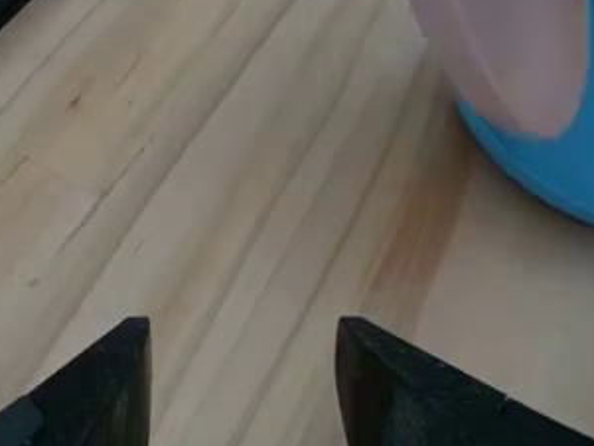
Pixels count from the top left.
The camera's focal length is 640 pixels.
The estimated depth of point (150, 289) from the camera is 290 mm.
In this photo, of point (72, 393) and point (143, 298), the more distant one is point (143, 298).
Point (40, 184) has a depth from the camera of 301 mm.
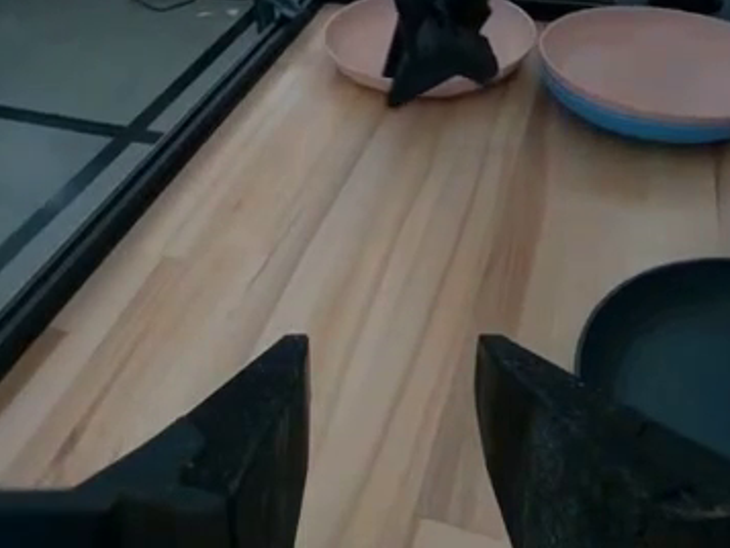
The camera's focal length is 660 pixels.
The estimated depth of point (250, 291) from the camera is 415 mm.
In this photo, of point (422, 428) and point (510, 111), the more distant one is point (510, 111).
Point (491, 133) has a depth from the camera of 524 mm.
